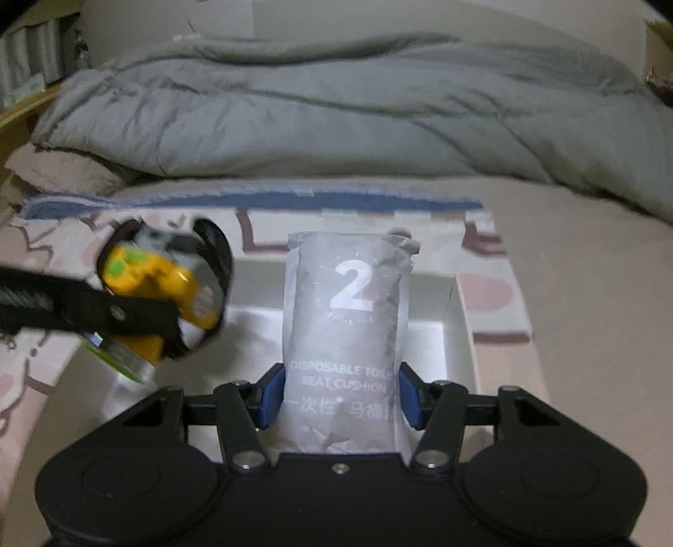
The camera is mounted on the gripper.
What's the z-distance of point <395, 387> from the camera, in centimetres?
12.5
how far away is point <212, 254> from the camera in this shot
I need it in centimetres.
15.7
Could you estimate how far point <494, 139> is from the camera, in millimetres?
422
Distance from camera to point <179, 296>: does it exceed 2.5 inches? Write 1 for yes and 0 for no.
1
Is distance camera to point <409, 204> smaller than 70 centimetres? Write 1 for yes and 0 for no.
1
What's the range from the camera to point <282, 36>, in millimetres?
725
